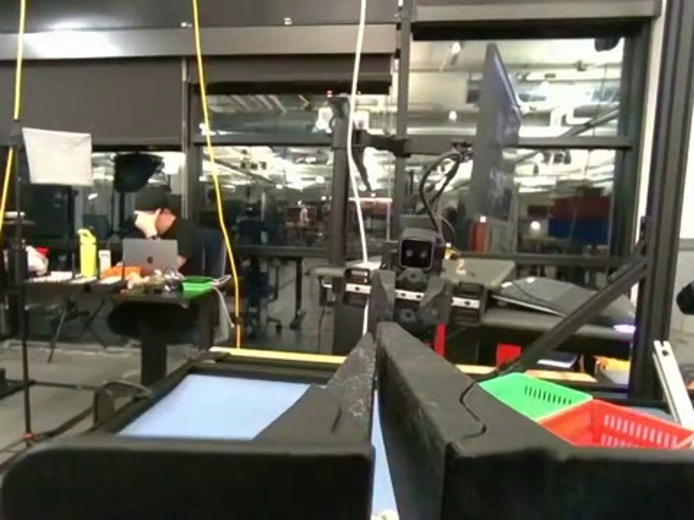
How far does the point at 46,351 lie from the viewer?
11.239 feet

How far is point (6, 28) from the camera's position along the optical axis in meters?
2.85

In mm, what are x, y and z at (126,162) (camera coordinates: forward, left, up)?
(3230, 1566, 693)

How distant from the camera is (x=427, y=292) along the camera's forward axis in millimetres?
575

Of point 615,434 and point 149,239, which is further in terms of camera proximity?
point 149,239

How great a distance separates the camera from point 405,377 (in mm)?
79

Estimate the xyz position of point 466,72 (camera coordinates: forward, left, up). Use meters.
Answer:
(3.285, -0.816, 1.291)

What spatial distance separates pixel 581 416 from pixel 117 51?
332.9 centimetres

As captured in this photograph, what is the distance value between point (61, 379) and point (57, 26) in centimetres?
229.4

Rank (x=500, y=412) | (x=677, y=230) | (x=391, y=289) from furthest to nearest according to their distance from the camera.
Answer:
(x=677, y=230)
(x=391, y=289)
(x=500, y=412)

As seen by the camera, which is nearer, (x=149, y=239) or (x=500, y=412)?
(x=500, y=412)

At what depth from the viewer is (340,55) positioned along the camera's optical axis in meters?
3.09

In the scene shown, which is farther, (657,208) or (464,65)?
(464,65)

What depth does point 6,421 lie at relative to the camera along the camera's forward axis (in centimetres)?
241.3

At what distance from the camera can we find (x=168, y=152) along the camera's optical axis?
3095 millimetres

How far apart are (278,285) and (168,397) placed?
284.1cm

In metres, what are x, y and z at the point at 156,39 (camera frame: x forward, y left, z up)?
(2.947, 1.228, 1.422)

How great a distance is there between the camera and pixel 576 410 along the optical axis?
22.92 inches

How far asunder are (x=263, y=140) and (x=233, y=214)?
591 mm

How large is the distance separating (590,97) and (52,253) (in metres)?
3.62

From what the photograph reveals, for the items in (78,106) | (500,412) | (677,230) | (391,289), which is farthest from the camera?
(78,106)

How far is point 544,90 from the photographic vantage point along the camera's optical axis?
10.916 feet

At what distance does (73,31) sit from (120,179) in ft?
3.22
